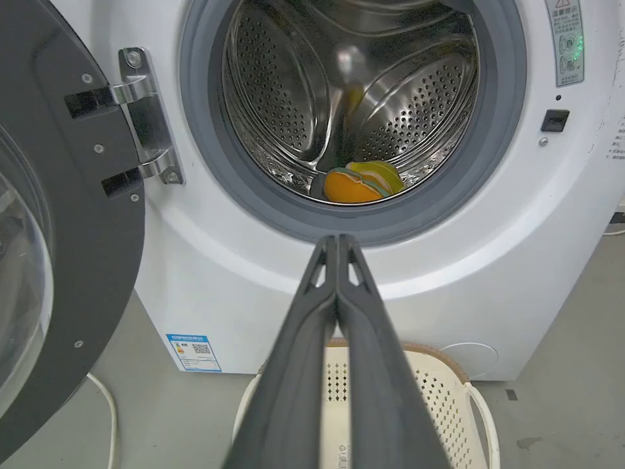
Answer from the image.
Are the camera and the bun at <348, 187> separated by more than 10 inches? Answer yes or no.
Yes.
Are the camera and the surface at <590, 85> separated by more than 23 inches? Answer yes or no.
No.
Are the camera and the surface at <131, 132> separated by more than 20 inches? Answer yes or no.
No.
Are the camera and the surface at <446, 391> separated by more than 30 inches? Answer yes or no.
No.
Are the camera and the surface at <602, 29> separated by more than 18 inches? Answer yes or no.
No.
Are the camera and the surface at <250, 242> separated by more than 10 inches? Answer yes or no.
Yes.
